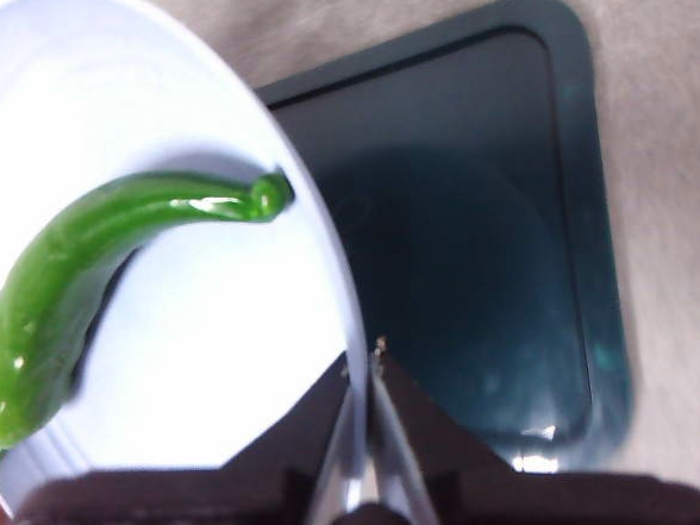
Is the spot at pixel (155, 288) further back in the scene than the spot at pixel (223, 201)?
yep

Depth estimate for the spot at pixel (218, 450), please. [centimetres] No need to be exact.
17

camera-to-spot at pixel (89, 355) minus camera-to-spot at pixel (235, 314), in centimetres? No need to be exact.
4

How far into the scene is the spot at pixel (660, 398), counting from the camera, in centimetres? No need to be exact.
17

What distance separates the spot at pixel (113, 385) from the camera, in centimetres? No need to be exact.
20

